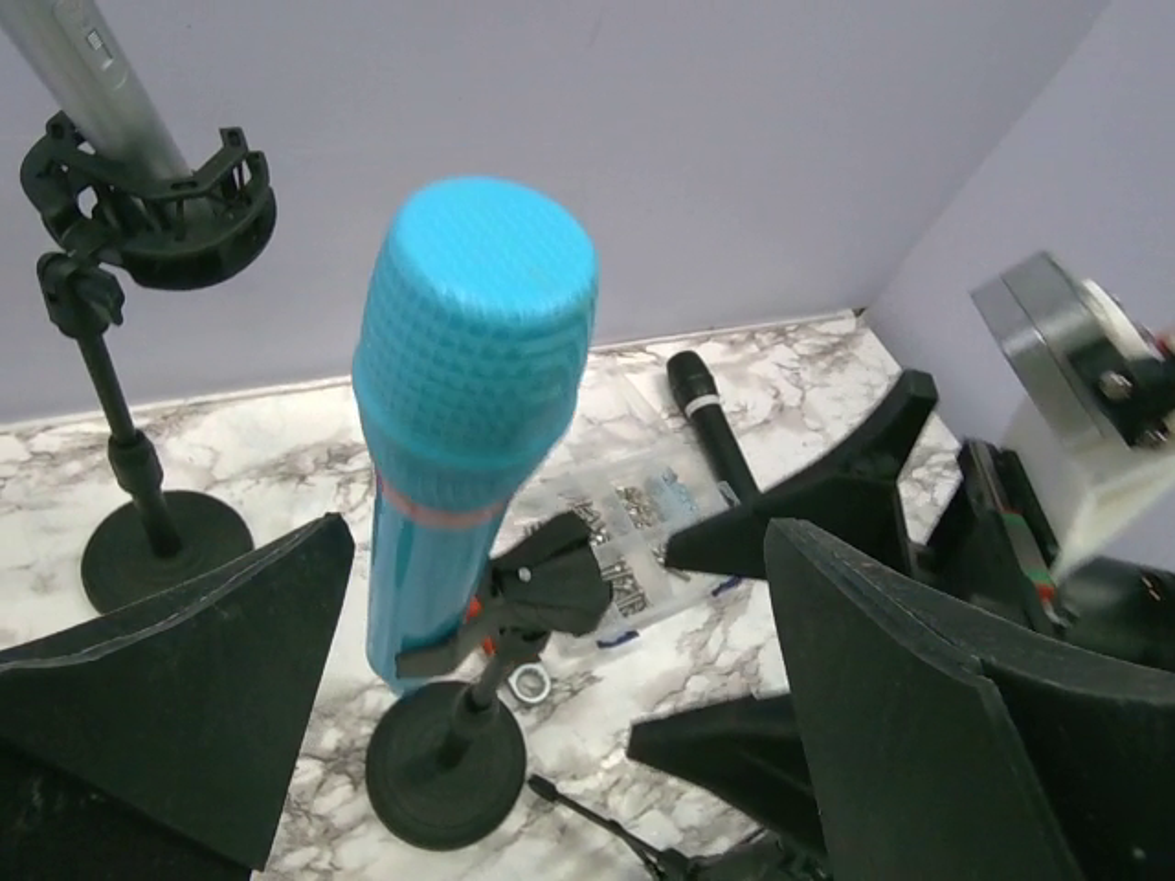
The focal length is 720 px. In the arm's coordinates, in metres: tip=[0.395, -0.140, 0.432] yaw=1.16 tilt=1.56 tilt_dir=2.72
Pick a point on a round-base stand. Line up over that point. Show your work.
Round-base stand: at (434, 802)
Where the gripper would land: (403, 873)
Offset right in the picture ≈ 0.012 m
Offset up in the picture ≈ 0.039 m
Picture right, in the arm's axes = (cos(yaw), sin(yaw)) = (cos(1.16), sin(1.16)) = (0.399, 0.917)
Picture up, in the arm's axes = (-sin(yaw), cos(yaw)) = (-0.917, 0.399)
Move = offset right × picture right + offset up × picture up = 0.012 × (0.399, 0.917) + 0.039 × (-0.917, 0.399) = (-0.031, 0.027) m
New position = tip + move = (0.395, -0.140) + (-0.031, 0.027) = (0.364, -0.113) m
Length of the move = √((-0.031)² + 0.027²) = 0.041 m
Lined up already (within 0.02 m)? 0.041 ≥ 0.02, so no
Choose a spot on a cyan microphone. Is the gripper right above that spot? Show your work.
Cyan microphone: at (480, 316)
Where the gripper would land: (403, 873)
Offset right in the picture ≈ -0.025 m (measured in the arm's xy plane; from this camera angle, the point appears right of the landing spot)
Offset up in the picture ≈ 0.008 m
Picture right, in the arm's axes = (cos(yaw), sin(yaw)) = (cos(1.16), sin(1.16)) = (0.399, 0.917)
Picture up, in the arm's axes = (-sin(yaw), cos(yaw)) = (-0.917, 0.399)
Move = offset right × picture right + offset up × picture up = -0.025 × (0.399, 0.917) + 0.008 × (-0.917, 0.399) = (-0.017, -0.020) m
New position = tip + move = (0.395, -0.140) + (-0.017, -0.020) = (0.378, -0.160) m
Length of the move = √((-0.017)² + (-0.020)²) = 0.026 m
Lined up (within 0.02 m)? 0.026 ≥ 0.02, so no
